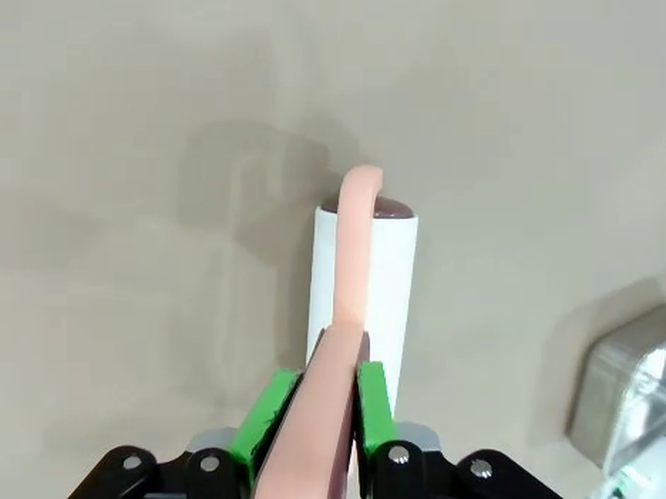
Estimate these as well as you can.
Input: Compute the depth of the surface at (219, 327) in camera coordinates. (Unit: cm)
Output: 22.7 cm.
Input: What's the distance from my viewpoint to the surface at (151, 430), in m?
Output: 0.225 m.
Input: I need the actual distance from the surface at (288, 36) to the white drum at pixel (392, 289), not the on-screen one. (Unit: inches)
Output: 4.5 in.
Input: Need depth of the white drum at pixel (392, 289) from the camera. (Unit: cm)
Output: 20.6 cm.
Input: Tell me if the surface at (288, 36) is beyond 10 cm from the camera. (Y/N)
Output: Y.
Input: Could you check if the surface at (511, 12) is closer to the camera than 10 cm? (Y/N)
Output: N.
